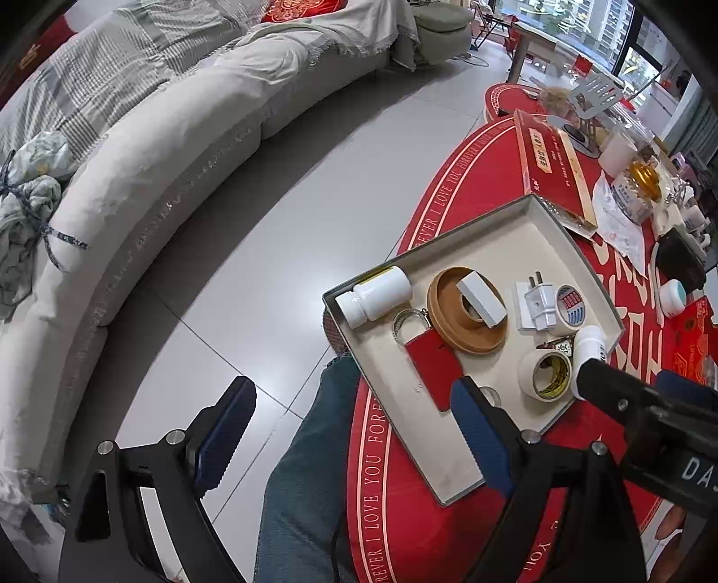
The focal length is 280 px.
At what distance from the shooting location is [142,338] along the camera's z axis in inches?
27.55

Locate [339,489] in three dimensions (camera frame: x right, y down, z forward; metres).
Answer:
(-0.013, 0.193, 0.244)

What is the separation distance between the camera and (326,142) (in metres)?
0.937

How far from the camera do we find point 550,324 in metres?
0.206

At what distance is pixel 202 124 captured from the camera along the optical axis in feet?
1.628

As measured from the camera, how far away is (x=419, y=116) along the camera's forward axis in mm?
1014

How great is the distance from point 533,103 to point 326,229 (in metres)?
0.797

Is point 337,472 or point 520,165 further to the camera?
point 520,165

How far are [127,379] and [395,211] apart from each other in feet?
3.402

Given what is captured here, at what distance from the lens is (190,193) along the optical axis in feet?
1.961

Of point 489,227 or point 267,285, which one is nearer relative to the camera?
point 489,227

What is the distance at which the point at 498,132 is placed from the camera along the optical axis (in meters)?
0.355

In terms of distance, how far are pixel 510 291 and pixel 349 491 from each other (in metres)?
0.248

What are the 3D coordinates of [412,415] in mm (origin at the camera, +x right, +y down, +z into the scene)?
(51, 93, 219)

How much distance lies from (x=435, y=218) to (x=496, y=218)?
0.070 meters

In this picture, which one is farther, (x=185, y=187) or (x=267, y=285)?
(x=267, y=285)

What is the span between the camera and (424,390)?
0.225 meters

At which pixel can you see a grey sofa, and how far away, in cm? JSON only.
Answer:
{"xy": [135, 180], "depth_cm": 42.8}

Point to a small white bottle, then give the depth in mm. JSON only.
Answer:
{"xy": [375, 296], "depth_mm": 223}
